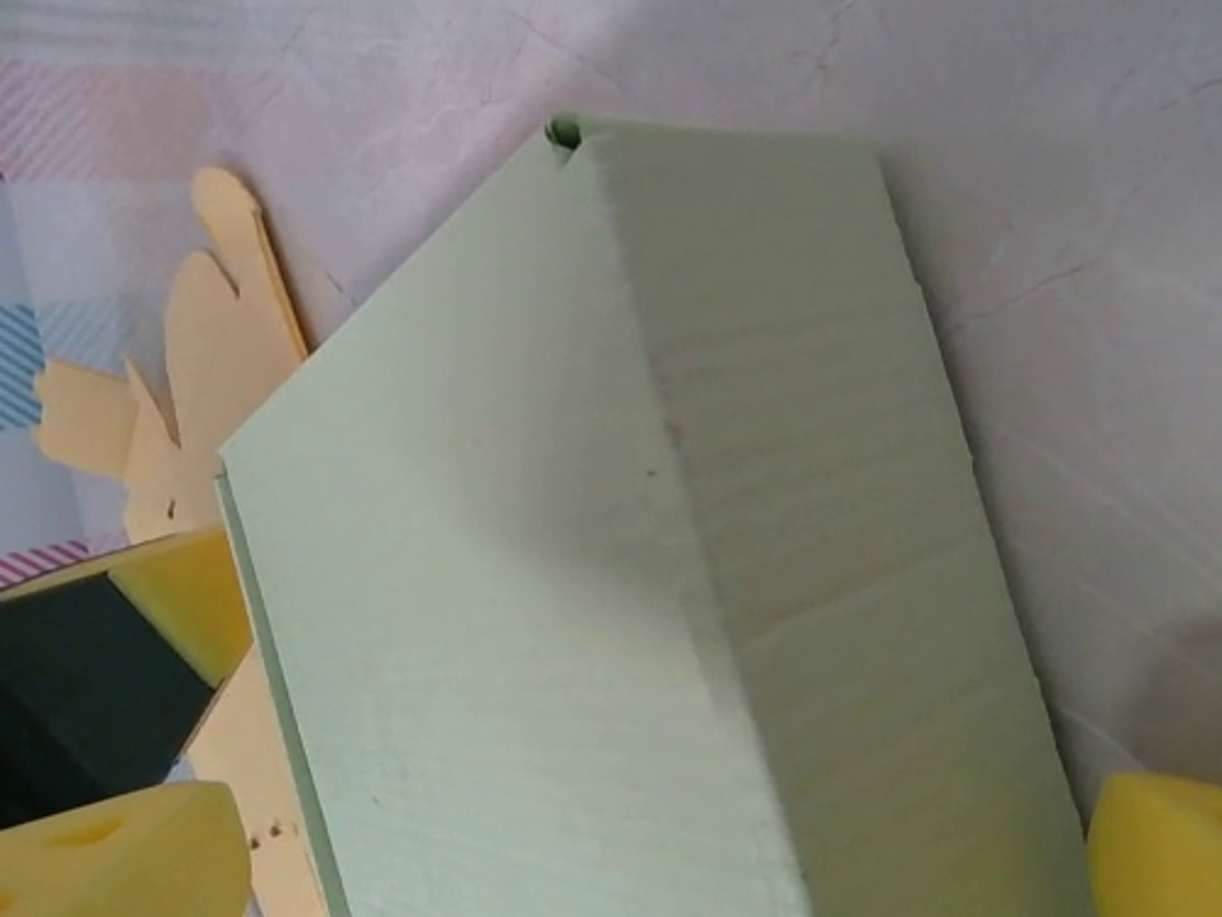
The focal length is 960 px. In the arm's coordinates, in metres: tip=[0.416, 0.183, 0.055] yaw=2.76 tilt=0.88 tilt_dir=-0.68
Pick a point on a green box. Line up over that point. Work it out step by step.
Green box: pixel (614, 612)
Spot straight below the gripper: (664, 827)
Offset right in the picture ≈ -0.006 m
Offset up in the picture ≈ 0.021 m
Picture right, in the arm's axes = (cos(yaw), sin(yaw)) = (cos(2.76), sin(2.76)) = (-0.928, 0.372)
Picture up, in the arm's axes = (-sin(yaw), cos(yaw)) = (-0.372, -0.928)
Move = offset right * picture right + offset up * picture up = -0.006 * (-0.928, 0.372) + 0.021 * (-0.372, -0.928) = (-0.002, -0.022) m
New position = tip + move = (0.416, 0.183) + (-0.002, -0.022) = (0.414, 0.161) m
Length of the move = sqrt((-0.002)^2 + (-0.022)^2) = 0.022 m
Already lined up (within 0.02 m)? 0.022 >= 0.02, so no
